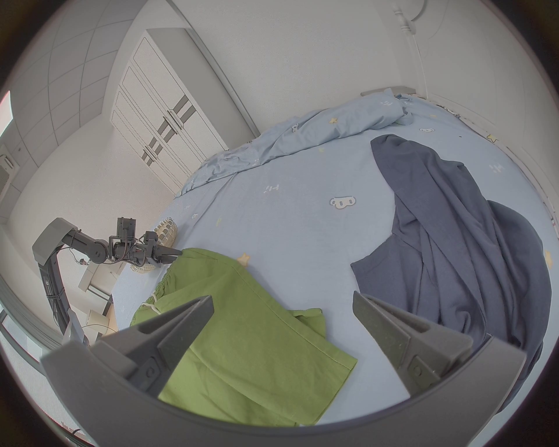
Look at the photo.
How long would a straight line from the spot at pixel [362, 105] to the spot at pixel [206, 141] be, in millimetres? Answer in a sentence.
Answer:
Measured point to point, the spot at pixel [362, 105] and the spot at pixel [206, 141] are 1338 millimeters apart.
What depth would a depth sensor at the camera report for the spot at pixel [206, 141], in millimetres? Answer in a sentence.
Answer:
Seen from the camera, the spot at pixel [206, 141] lies at a depth of 1252 millimeters.
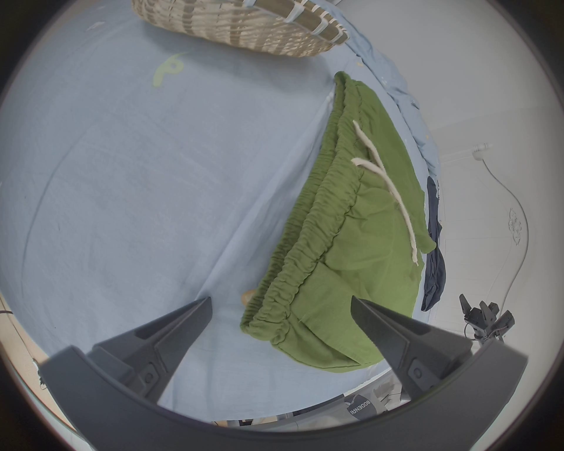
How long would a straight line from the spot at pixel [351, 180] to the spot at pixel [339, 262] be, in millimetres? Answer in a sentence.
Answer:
Measured point to point, the spot at pixel [351, 180] and the spot at pixel [339, 262] are 71 millimeters apart.
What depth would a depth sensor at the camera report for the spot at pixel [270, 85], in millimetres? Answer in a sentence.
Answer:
Seen from the camera, the spot at pixel [270, 85] lies at a depth of 123 millimeters.
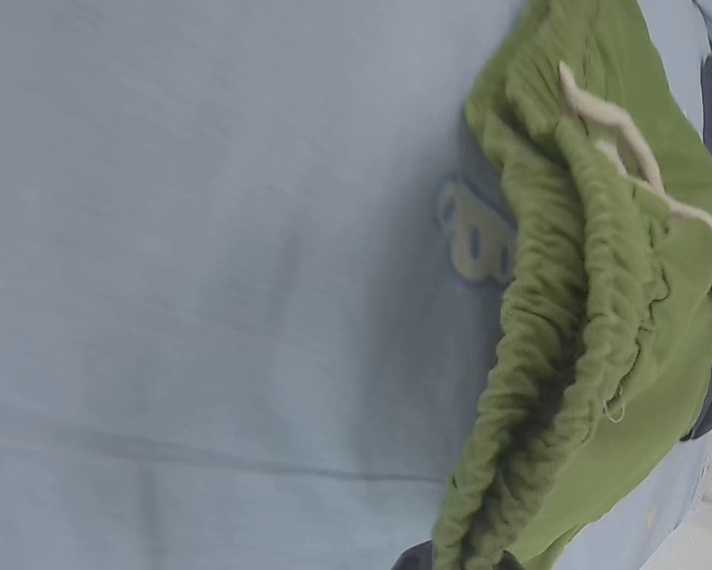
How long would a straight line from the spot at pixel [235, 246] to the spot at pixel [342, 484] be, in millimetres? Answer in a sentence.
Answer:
Measured point to point, the spot at pixel [235, 246] and the spot at pixel [342, 484] are 72 millimeters apart.
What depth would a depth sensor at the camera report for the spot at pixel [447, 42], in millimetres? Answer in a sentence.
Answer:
Seen from the camera, the spot at pixel [447, 42] lies at a depth of 126 millimeters.
